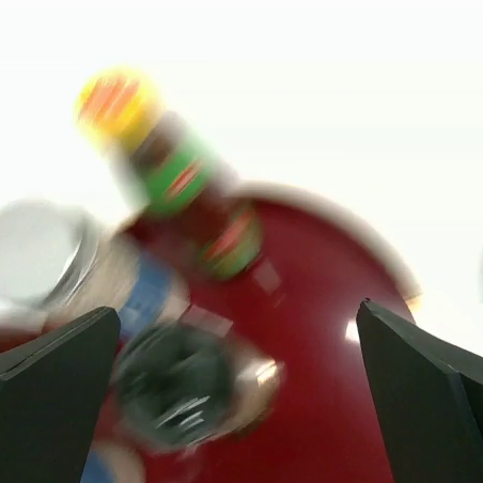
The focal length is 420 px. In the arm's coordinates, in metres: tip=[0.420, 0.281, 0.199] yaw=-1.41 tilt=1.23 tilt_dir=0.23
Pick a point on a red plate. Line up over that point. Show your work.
Red plate: pixel (314, 458)
Where the gripper would land: (293, 365)
Offset right in the picture ~ 0.011 m
Offset up in the picture ~ -0.063 m
Picture right, in the arm's axes = (cos(yaw), sin(yaw)) = (cos(-1.41), sin(-1.41)) = (0.160, -0.987)
Picture up, in the arm's axes = (-sin(yaw), cos(yaw)) = (0.987, 0.160)
Move = offset right * picture right + offset up * picture up = 0.011 * (0.160, -0.987) + (-0.063) * (0.987, 0.160) = (-0.060, -0.021) m
Goal = tip + move = (0.420, 0.281) + (-0.060, -0.021) = (0.360, 0.260) m
Distance to move = sqrt((-0.060)**2 + (-0.021)**2) = 0.064 m
Already lined up (within 0.02 m)? 0.064 >= 0.02, so no
